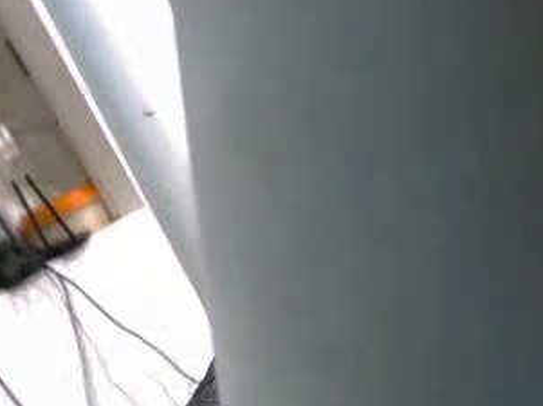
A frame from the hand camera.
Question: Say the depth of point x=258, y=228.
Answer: About 2.1 in.

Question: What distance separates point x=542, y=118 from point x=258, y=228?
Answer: My estimate is 0.9 in.

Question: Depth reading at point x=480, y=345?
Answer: 1.9 in or so.

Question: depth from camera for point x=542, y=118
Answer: Roughly 1.7 in.

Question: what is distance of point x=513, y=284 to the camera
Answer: Roughly 1.8 in from the viewpoint.

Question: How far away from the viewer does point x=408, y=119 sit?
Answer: It's about 1.8 in away.

